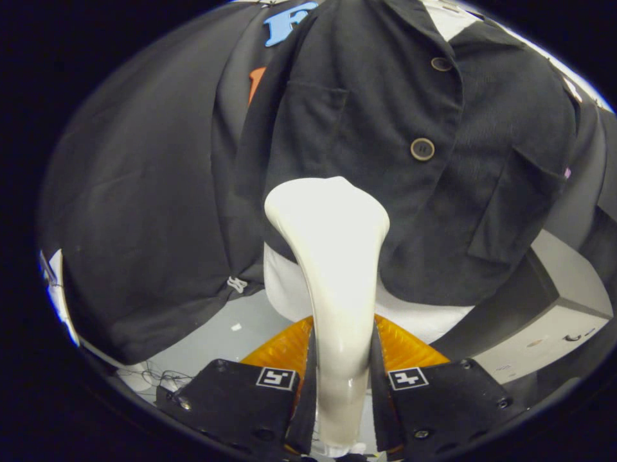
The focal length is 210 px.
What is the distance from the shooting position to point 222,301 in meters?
1.138

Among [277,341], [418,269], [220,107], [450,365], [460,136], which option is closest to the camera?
[450,365]

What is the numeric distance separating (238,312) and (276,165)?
116.6cm

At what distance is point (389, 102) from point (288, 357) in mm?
233

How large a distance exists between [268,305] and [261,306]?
0.045 meters

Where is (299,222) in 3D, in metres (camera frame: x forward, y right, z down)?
(0.140, -0.006, -0.007)

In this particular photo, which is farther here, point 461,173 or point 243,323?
point 243,323

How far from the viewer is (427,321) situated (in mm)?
205

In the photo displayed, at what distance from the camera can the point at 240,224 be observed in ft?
3.418

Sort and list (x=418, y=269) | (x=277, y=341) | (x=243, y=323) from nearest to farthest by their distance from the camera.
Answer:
(x=277, y=341), (x=418, y=269), (x=243, y=323)

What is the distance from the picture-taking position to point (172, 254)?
81.1 cm

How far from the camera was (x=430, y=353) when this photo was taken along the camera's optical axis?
0.071m

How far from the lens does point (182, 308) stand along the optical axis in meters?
0.985

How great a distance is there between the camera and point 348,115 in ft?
0.546

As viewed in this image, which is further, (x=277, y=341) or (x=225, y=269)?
(x=225, y=269)

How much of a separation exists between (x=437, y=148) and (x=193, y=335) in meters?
1.319

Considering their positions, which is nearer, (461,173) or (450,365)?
(450,365)

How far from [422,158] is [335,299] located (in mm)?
149

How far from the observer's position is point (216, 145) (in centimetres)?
71.3

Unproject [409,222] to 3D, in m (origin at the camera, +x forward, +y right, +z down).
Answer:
(0.172, 0.090, -0.009)

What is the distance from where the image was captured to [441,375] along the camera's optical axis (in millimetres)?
47

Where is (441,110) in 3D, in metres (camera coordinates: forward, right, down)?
(0.126, 0.112, -0.129)

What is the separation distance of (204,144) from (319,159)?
0.694 metres
